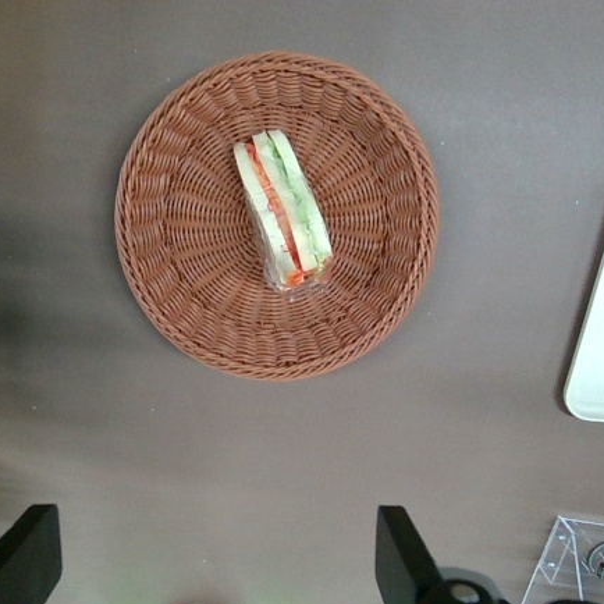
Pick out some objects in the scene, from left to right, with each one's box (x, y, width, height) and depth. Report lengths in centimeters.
brown wicker basket: [116, 51, 321, 329], 54.1 cm
wrapped sandwich: [234, 129, 99, 163], 45.4 cm

